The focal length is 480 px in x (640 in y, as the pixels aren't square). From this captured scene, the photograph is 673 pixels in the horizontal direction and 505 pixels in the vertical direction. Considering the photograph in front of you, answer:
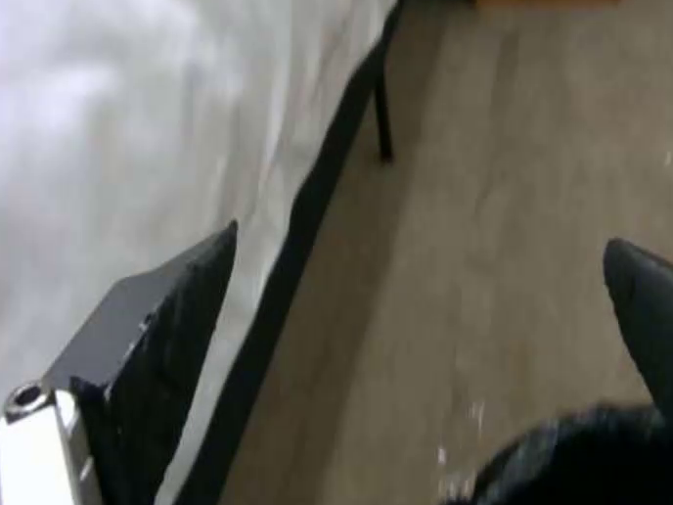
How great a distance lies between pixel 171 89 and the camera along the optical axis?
257mm

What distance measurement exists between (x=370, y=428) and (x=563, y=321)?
30.1cm

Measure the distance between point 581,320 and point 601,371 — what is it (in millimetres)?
68

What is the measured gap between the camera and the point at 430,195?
874mm

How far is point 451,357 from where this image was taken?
66.2cm

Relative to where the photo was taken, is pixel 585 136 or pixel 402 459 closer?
pixel 402 459

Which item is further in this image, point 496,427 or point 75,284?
point 496,427

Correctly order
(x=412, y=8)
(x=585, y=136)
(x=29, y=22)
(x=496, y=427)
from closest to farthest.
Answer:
(x=29, y=22)
(x=496, y=427)
(x=585, y=136)
(x=412, y=8)

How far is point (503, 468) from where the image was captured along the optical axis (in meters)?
0.278

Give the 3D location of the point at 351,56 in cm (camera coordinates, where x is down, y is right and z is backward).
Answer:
(-15.4, 1.6, -50.2)

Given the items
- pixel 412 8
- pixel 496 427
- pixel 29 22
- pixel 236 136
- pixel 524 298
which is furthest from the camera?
pixel 412 8

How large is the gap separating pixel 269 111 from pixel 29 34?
0.567ft

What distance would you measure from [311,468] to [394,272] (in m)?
0.276

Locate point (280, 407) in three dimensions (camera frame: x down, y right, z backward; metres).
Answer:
(0.160, -0.076, -0.670)

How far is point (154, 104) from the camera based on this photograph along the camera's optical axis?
0.246m

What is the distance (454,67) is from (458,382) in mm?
699

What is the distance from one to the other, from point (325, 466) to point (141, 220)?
0.432 m

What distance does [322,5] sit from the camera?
41.1 centimetres

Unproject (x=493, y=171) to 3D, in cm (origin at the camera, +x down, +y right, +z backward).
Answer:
(-11.4, 29.7, -88.2)

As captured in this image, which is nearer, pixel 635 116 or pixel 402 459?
pixel 402 459

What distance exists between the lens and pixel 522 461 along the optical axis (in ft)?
0.907

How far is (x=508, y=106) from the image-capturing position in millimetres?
1002

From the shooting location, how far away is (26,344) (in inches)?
7.39
